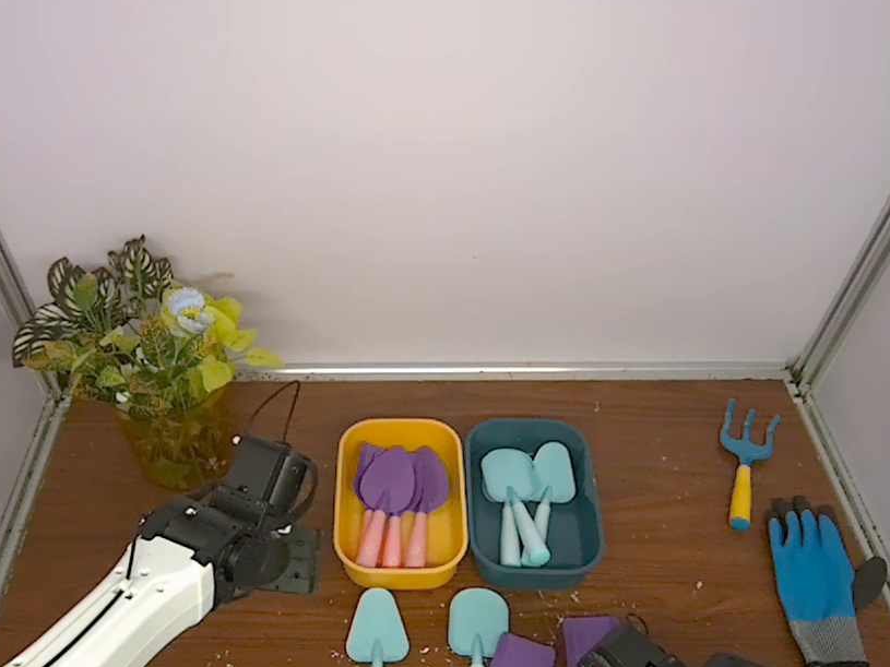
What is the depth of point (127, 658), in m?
0.51
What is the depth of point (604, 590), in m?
0.99
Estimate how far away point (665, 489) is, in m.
1.09
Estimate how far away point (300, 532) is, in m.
0.77
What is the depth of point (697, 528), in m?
1.06
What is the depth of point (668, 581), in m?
1.01
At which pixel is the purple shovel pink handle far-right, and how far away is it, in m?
(427, 474), 1.090 m
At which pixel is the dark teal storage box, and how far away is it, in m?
(578, 537), 1.027 m
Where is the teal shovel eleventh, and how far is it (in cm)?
(553, 462), 108.9 cm
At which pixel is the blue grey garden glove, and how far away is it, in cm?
(825, 590), 97.9 cm
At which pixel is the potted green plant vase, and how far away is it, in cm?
(167, 357), 99.0 cm
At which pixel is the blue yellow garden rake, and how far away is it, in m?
(746, 450), 1.127 m
